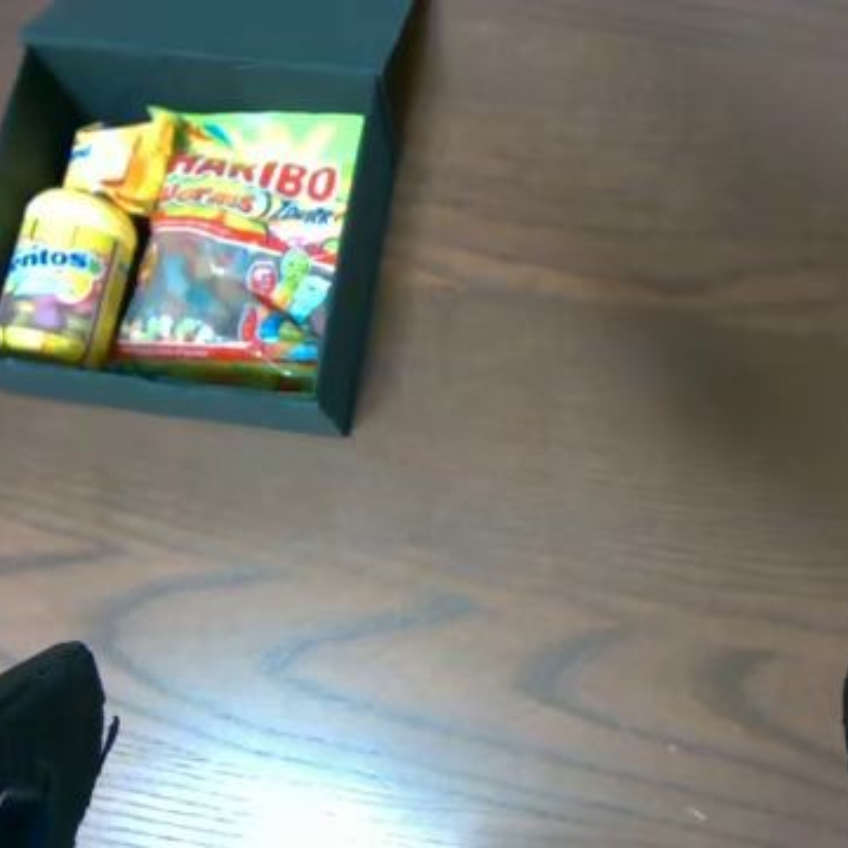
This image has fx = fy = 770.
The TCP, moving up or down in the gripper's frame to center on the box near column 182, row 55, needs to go 8.0 centimeters up.
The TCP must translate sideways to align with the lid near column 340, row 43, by 6.8 centimeters to the left.
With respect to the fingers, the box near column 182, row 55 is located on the left.
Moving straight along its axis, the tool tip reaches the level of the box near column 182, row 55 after 37.3 centimeters.
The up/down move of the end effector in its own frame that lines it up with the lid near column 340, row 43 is 8.6 centimeters up.
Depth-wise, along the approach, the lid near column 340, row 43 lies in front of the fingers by 38.3 centimeters.
